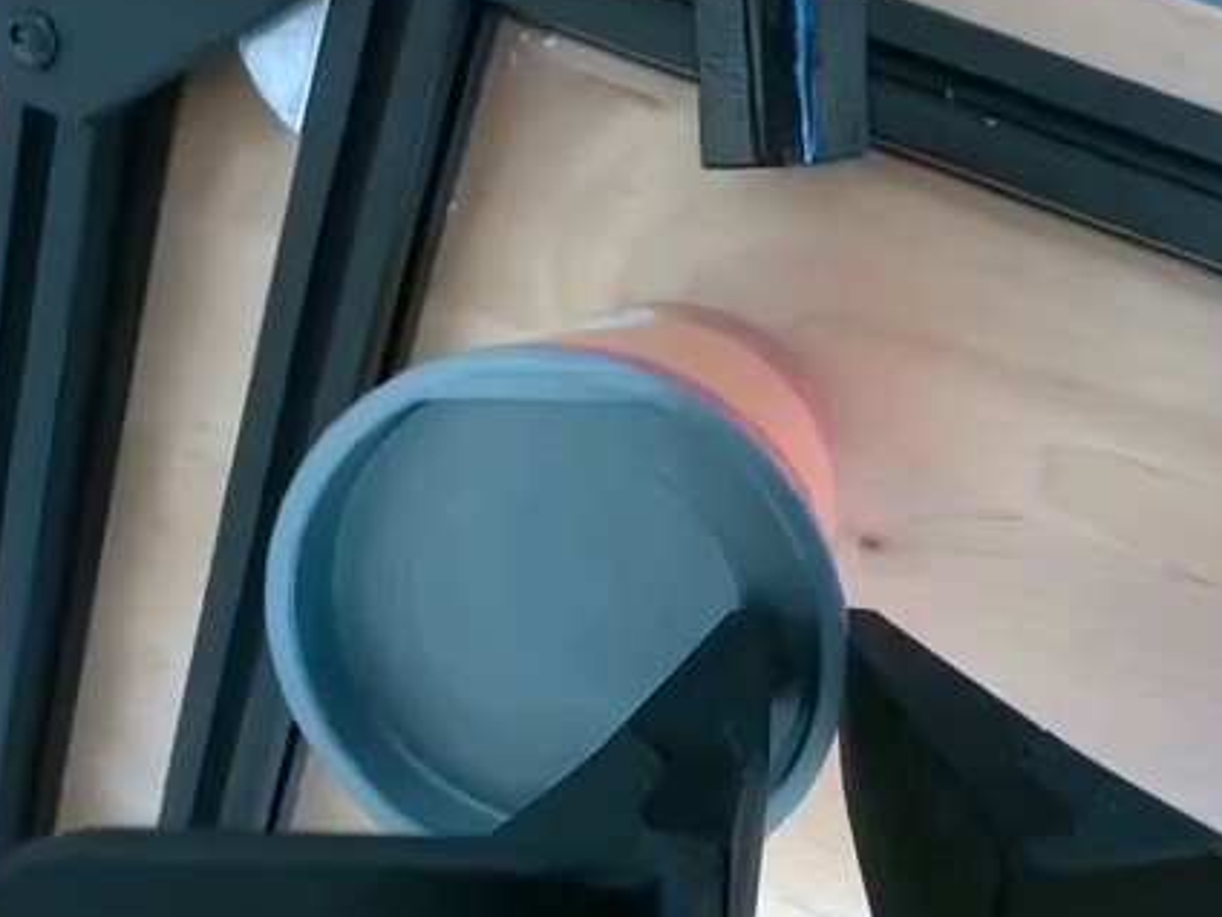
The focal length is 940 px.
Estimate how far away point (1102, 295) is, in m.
0.146
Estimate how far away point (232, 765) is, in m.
0.191
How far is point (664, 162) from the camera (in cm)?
15.1
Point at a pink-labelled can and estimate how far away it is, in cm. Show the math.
Pixel: (563, 497)
Edges: (268, 575), (830, 564)
Apparent size = √((830 - 268)² + (575 - 564)²) = 562 px
Actual size ≈ 6.6 cm
Distance from the camera = focal length · actual size / apparent size = 940 · 6.6 / 562 = 11.0 cm
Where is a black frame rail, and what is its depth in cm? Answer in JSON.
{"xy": [1067, 136], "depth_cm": 13.4}
